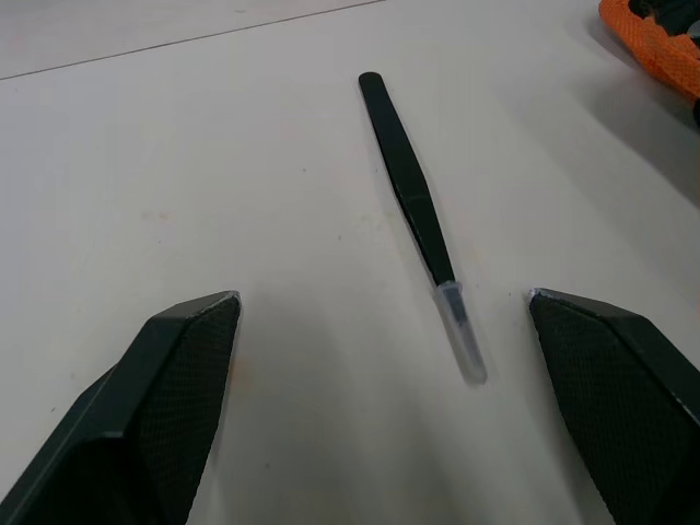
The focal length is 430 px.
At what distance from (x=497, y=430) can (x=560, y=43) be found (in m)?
0.16

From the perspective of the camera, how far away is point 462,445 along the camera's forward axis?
90 millimetres

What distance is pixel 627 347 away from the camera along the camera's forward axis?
6.7cm

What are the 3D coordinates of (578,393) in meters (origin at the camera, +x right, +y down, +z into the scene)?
(0.043, 0.024, 0.080)

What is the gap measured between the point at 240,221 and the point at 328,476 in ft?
0.25

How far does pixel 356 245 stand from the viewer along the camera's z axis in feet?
0.40

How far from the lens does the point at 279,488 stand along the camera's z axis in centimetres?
8.7

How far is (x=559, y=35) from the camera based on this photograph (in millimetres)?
181

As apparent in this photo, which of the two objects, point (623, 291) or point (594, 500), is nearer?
point (594, 500)

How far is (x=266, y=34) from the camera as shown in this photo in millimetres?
190

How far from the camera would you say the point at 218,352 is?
8.6 centimetres

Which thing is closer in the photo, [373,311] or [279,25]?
[373,311]

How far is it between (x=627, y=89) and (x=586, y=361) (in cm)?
12.6

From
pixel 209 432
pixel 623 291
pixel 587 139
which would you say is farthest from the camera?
pixel 587 139

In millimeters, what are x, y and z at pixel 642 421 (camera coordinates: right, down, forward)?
(44, 24, 63)

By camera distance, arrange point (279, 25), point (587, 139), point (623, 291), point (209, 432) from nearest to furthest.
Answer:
point (209, 432) → point (623, 291) → point (587, 139) → point (279, 25)

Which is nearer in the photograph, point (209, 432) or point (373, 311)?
point (209, 432)

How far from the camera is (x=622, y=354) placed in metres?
0.07

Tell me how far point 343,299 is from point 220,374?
0.04 metres

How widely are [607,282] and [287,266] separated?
0.08 m

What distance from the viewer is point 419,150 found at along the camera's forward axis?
14.3 centimetres

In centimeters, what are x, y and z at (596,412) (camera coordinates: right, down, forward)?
(4.3, 2.6, 7.4)

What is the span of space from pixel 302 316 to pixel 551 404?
0.200 feet
